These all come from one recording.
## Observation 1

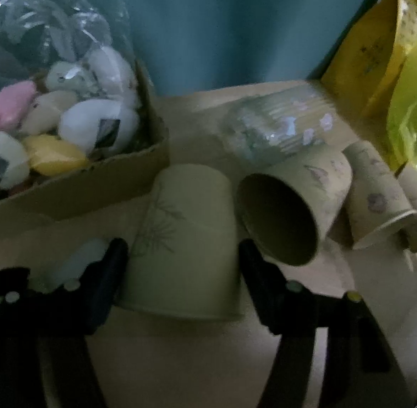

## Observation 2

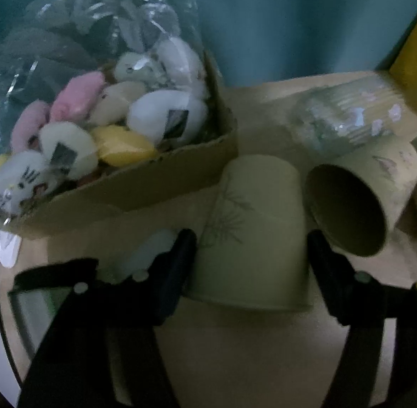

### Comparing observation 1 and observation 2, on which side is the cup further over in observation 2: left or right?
right

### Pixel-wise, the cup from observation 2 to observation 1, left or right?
left

